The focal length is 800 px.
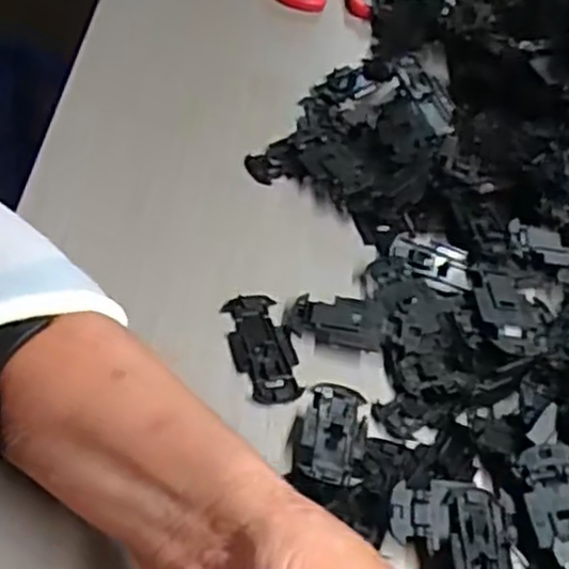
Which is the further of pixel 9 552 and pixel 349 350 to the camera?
pixel 349 350

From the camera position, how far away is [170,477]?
263 millimetres

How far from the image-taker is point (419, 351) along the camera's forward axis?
0.402 metres

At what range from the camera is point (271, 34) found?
604 mm

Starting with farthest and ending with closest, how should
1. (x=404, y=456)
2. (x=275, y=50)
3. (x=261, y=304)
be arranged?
1. (x=275, y=50)
2. (x=261, y=304)
3. (x=404, y=456)

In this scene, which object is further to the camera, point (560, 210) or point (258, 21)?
point (258, 21)

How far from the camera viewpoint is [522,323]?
1.324ft

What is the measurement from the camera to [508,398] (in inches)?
15.94

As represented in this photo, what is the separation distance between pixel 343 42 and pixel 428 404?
29.9 centimetres

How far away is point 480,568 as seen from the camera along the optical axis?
32.7 centimetres

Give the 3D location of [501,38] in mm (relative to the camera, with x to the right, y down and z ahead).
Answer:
(143, -161, 546)

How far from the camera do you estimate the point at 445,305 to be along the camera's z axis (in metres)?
0.415

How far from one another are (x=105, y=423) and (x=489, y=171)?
0.292 metres

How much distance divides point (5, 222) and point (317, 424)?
6.48 inches

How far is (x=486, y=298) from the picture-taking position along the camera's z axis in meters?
0.417

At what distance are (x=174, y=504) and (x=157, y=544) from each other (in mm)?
15

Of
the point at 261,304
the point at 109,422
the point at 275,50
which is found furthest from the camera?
the point at 275,50

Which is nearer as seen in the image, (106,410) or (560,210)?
(106,410)

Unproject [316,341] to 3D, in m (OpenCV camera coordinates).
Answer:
(0.016, 0.029, 0.405)

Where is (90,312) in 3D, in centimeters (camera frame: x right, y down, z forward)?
(-7.4, 1.1, 30.1)

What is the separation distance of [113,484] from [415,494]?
0.439 feet

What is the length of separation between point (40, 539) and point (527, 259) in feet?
0.992

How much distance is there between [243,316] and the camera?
1.333ft
